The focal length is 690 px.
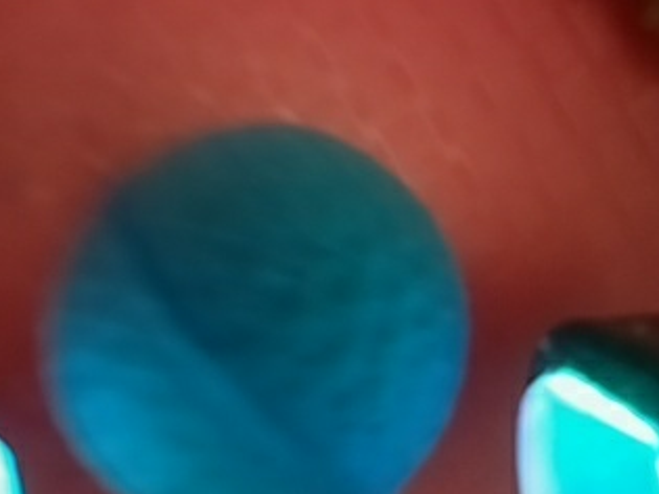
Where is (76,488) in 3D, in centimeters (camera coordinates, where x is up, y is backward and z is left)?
(-3.1, -8.7, 3.2)

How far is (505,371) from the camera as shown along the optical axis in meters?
0.10

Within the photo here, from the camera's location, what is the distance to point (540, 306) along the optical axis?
94 mm

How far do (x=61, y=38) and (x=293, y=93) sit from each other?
2.9 centimetres

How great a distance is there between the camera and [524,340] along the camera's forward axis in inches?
3.71

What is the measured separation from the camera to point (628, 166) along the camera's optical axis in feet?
0.31

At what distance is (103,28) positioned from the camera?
0.08 meters

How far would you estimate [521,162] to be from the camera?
0.09 m

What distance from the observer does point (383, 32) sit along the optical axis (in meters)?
0.09

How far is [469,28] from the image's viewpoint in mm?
88

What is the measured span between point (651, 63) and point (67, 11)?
7.6cm

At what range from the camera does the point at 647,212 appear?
9.4 centimetres

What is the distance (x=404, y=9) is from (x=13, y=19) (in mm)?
49

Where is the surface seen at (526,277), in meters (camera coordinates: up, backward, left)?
(-0.004, -0.093, -0.026)

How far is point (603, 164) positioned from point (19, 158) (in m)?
0.07

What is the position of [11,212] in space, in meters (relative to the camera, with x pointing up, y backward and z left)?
(0.004, -0.082, 0.039)

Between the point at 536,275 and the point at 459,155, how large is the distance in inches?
0.74
